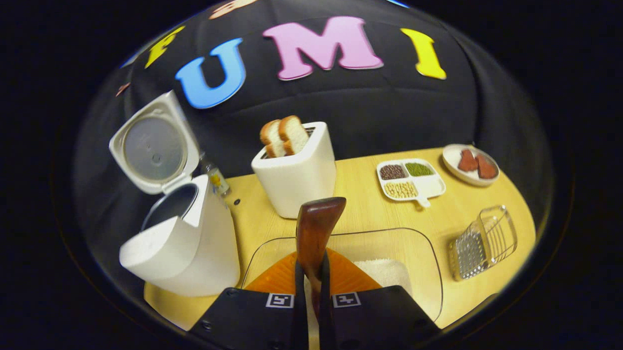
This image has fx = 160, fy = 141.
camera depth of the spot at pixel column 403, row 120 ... 19.6 inches
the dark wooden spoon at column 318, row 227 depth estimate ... 3.4 inches
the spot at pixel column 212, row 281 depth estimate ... 5.9 inches
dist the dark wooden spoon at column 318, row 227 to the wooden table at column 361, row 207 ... 10.4 inches
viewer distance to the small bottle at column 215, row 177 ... 18.2 inches
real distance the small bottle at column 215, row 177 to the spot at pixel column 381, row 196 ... 19.4 inches
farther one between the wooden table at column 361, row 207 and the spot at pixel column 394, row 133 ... The spot at pixel column 394, row 133
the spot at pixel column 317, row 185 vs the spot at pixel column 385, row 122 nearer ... The spot at pixel column 317, row 185
